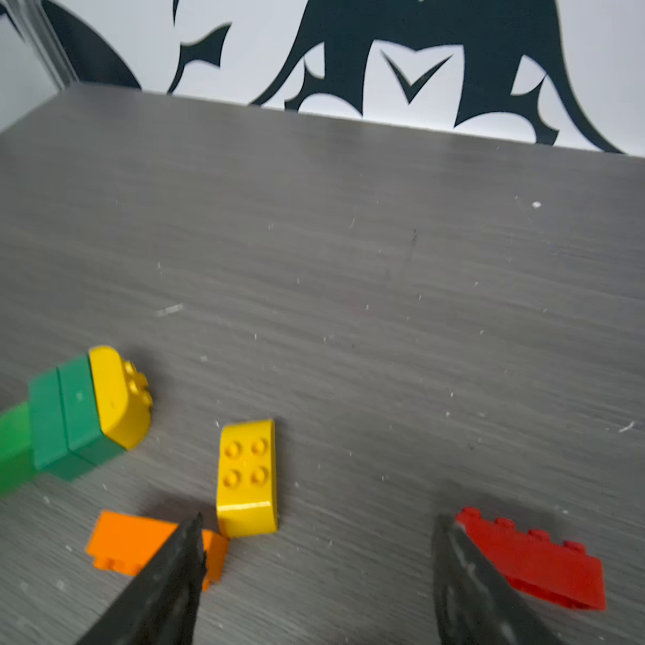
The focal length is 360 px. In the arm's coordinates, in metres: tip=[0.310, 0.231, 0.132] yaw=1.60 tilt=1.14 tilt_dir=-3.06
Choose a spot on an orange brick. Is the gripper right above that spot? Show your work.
Orange brick: at (129, 538)
Going straight down, the gripper lands at: (349, 584)
Error right in the picture ≈ -0.108 m
Error up in the picture ≈ 0.014 m
Picture right, in the arm's axes = (cos(yaw), sin(yaw)) = (cos(1.60), sin(1.60)) = (-0.029, 1.000)
Picture up, in the arm's axes = (-sin(yaw), cos(yaw)) = (-1.000, -0.029)
Move = error right × picture right + error up × picture up = -0.108 × (-0.029, 1.000) + 0.014 × (-1.000, -0.029) = (-0.011, -0.108) m
New position = tip + move = (0.310, 0.231) + (-0.011, -0.108) = (0.299, 0.123) m
Length of the move = √((-0.011)² + (-0.108)²) = 0.109 m
Lined up (within 0.02 m)? 0.109 ≥ 0.02, so no
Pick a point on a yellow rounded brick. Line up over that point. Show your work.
Yellow rounded brick: at (122, 395)
Going straight down, the gripper lands at: (349, 584)
Error right in the picture ≈ -0.136 m
Error up in the picture ≈ 0.087 m
Picture right, in the arm's axes = (cos(yaw), sin(yaw)) = (cos(1.60), sin(1.60)) = (-0.029, 1.000)
Picture up, in the arm's axes = (-sin(yaw), cos(yaw)) = (-1.000, -0.029)
Move = error right × picture right + error up × picture up = -0.136 × (-0.029, 1.000) + 0.087 × (-1.000, -0.029) = (-0.083, -0.139) m
New position = tip + move = (0.310, 0.231) + (-0.083, -0.139) = (0.227, 0.092) m
Length of the move = √((-0.083)² + (-0.139)²) = 0.162 m
Lined up already (within 0.02 m)? 0.162 ≥ 0.02, so no
